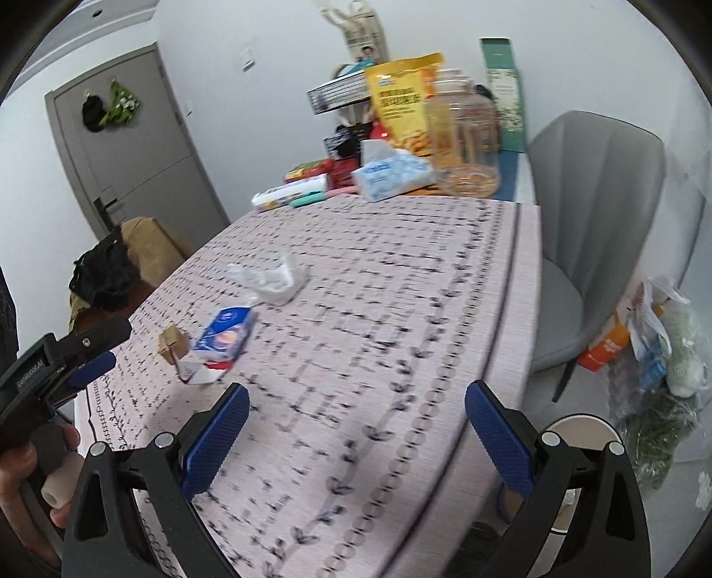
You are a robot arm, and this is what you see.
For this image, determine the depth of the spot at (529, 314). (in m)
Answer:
Looks like 0.219m.
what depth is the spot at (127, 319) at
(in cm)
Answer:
Roughly 13.8cm.
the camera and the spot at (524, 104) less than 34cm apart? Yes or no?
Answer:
no
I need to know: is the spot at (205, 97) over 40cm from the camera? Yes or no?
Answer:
yes
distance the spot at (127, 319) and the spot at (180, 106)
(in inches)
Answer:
79.0in
